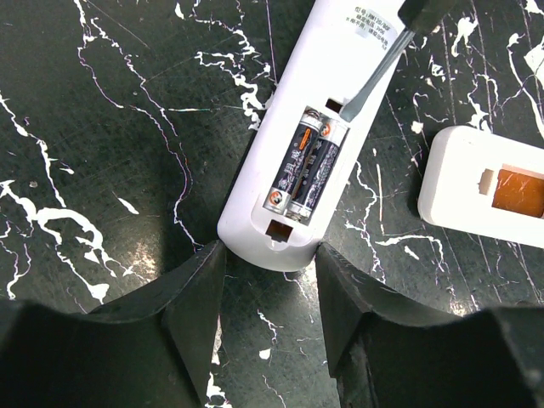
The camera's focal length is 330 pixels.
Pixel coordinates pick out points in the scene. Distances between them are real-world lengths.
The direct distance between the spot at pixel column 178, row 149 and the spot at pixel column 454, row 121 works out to 13.9cm.
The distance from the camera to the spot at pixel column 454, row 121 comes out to 17.0cm.
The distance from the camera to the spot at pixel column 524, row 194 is 17.2cm.
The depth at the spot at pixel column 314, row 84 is 13.3cm.
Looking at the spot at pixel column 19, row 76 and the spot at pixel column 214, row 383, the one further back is the spot at pixel column 214, row 383.
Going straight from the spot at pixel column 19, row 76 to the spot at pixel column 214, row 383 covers 15.7cm.
